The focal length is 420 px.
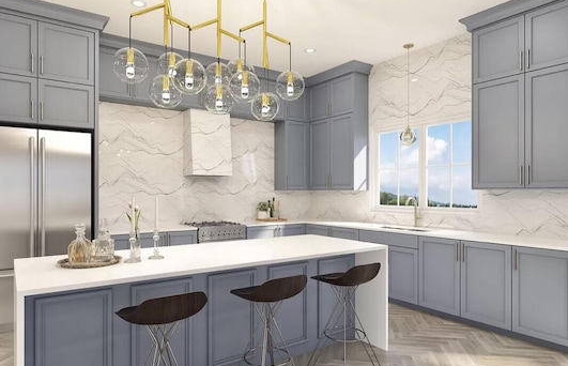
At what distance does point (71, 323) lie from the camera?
2256 millimetres

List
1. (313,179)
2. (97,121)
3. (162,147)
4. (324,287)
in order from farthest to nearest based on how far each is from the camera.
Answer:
(313,179), (162,147), (97,121), (324,287)

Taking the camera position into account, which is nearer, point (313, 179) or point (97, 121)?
point (97, 121)

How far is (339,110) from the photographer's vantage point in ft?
19.3

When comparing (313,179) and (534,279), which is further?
(313,179)

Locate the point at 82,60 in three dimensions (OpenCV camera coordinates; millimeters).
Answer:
(-1963, -1194, 4039)

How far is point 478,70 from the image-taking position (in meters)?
4.22

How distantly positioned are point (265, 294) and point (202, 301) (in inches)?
16.9

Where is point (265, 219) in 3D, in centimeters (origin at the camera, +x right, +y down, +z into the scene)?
(-27, 54, 608)

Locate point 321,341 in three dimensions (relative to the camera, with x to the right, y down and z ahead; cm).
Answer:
(31, 132, 343)

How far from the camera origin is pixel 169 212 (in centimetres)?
542

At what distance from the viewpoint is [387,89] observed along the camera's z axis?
5.61m

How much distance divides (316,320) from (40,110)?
312 cm

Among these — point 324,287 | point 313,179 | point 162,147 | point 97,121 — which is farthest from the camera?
point 313,179

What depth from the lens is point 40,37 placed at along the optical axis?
12.5 feet

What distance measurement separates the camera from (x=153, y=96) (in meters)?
2.54

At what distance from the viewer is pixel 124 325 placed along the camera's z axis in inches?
96.0

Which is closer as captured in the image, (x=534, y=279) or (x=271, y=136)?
(x=534, y=279)

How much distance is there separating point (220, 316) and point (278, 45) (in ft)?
10.8

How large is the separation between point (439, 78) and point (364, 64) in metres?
1.09

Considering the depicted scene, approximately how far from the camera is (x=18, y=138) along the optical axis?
145 inches

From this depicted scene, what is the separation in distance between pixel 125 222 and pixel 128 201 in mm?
254

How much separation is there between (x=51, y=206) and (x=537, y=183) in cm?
444
